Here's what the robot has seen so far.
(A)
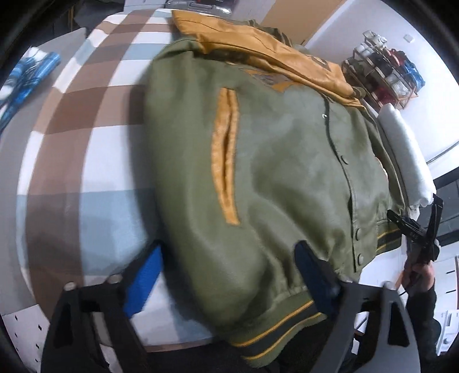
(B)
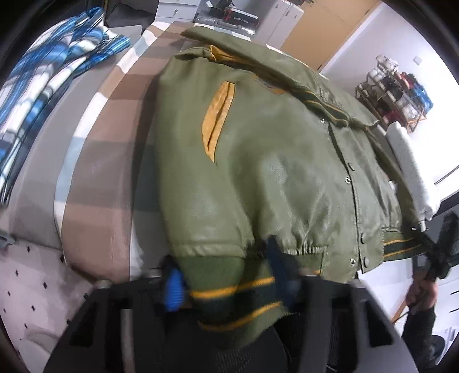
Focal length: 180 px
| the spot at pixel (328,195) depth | 0.166 m |
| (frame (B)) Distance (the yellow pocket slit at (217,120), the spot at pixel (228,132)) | 0.015 m |
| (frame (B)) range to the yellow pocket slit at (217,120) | 0.152 m |
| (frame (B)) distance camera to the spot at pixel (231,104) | 0.168 m |
